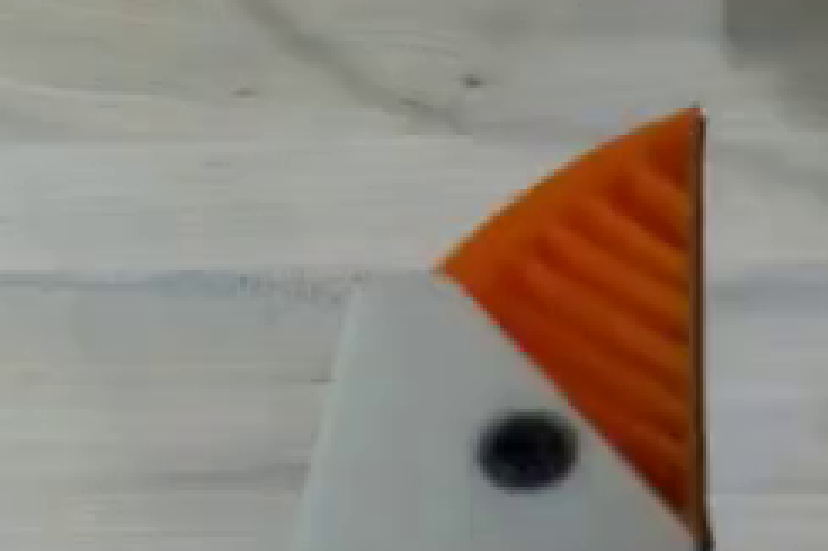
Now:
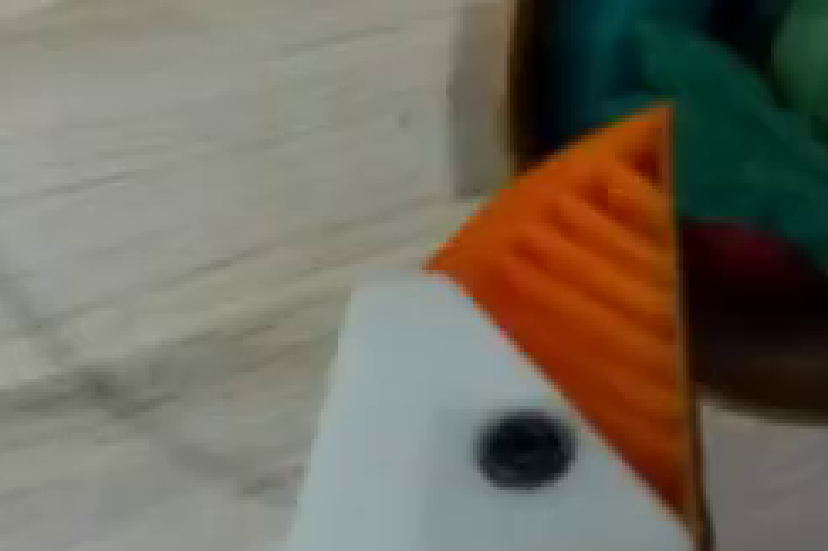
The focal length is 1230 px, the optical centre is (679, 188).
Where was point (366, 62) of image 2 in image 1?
out of view
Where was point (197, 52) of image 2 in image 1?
out of view
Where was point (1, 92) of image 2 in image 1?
out of view
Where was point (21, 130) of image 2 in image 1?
out of view
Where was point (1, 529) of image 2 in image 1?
out of view
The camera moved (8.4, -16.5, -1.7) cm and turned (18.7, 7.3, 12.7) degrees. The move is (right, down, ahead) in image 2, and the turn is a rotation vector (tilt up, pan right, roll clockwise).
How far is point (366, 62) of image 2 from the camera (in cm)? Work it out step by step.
Same point in image 1: out of view, so can't triangulate
Depth ≈ 32.9 cm
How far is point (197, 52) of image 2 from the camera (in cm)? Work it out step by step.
Same point in image 1: out of view, so can't triangulate
Depth ≈ 32.5 cm
